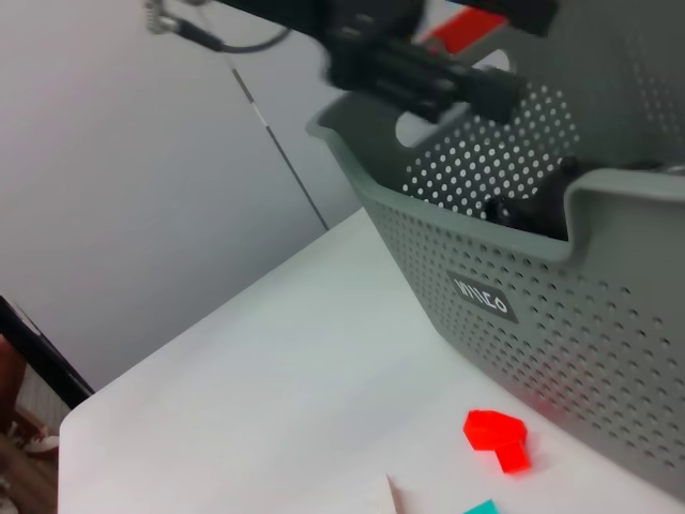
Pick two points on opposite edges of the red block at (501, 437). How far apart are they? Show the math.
Real size ≈ 4.4 cm
Edge pixels: (469, 413), (527, 457)
Size in the image = √((527 - 469)² + (457 - 413)²) = 73 px
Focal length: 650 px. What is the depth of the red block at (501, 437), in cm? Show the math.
Depth = focal length × real size / size in the image = 650 × 4.4 / 73 = 39.2 cm
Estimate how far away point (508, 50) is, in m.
0.51
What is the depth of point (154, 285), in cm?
86.8
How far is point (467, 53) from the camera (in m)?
0.49
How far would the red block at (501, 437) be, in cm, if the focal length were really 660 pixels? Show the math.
Depth = focal length × real size / size in the image = 660 × 4.4 / 73 = 39.8 cm
